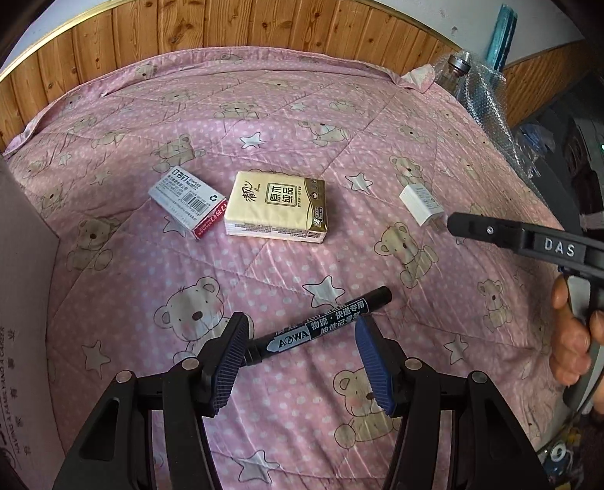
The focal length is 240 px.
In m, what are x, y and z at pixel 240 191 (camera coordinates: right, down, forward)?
(-0.046, -0.040, 0.171)

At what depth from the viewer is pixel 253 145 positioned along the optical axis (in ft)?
0.790

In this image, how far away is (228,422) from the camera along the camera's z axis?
0.355ft

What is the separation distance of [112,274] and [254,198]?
0.419ft

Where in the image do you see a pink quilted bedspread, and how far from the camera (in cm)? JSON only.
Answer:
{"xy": [286, 110], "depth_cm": 29.9}

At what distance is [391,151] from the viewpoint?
28.8 centimetres

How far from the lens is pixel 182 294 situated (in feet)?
0.478

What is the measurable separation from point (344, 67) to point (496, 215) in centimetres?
47.5

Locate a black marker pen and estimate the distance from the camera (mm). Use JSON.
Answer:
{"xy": [321, 328], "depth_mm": 142}

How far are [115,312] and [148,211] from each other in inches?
3.56

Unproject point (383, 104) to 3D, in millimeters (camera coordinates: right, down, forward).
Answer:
(160, -278, 391)

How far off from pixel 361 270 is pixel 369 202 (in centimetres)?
7.7

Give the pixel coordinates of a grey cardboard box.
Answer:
(19,303)

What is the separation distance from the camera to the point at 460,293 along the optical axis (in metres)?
0.186

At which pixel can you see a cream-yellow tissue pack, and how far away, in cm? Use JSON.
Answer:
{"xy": [276, 206], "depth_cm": 16.8}

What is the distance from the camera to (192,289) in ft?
0.490

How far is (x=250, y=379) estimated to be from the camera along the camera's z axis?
4.96 inches

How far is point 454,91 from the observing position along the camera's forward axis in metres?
0.480

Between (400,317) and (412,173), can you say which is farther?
(412,173)

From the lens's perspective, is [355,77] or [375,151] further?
[355,77]

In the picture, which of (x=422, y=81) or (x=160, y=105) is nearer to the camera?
(x=160, y=105)
